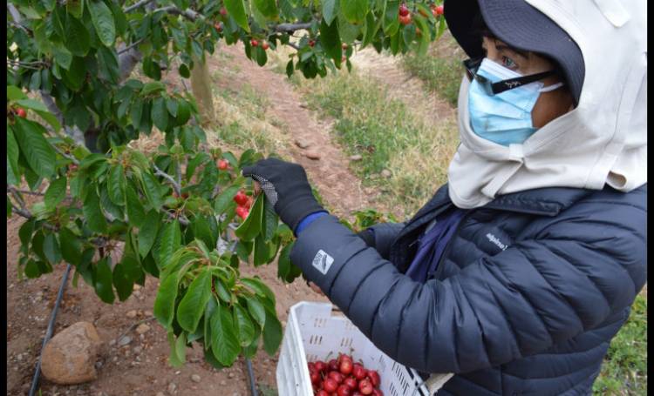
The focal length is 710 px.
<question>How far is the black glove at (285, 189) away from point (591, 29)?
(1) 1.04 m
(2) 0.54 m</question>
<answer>(2) 0.54 m</answer>
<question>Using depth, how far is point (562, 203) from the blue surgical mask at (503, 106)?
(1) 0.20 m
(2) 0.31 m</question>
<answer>(1) 0.20 m</answer>
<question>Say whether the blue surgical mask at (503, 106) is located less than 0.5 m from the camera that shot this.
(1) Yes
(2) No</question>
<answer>(2) No</answer>
